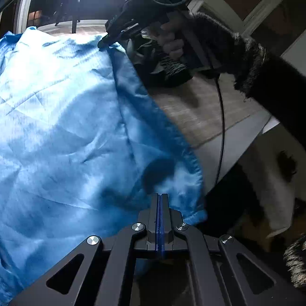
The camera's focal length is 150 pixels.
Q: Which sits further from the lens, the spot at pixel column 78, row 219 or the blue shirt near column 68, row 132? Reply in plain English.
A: Between the blue shirt near column 68, row 132 and the spot at pixel column 78, row 219, the more distant from the lens is the blue shirt near column 68, row 132.
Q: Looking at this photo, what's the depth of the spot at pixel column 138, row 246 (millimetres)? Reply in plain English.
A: From the lens, the spot at pixel column 138, row 246 is about 66 millimetres away.
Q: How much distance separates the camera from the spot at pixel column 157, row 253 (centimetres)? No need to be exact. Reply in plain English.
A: Looking through the camera, the spot at pixel column 157, row 253 is about 6 centimetres away.
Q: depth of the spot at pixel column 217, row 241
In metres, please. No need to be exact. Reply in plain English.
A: From where the picture was taken, the spot at pixel column 217, row 241 is about 0.06 metres away.
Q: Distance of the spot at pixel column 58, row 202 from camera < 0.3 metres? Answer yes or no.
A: yes
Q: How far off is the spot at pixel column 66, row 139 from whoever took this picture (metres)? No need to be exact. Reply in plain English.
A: The camera is separated from the spot at pixel column 66, row 139 by 0.15 metres.
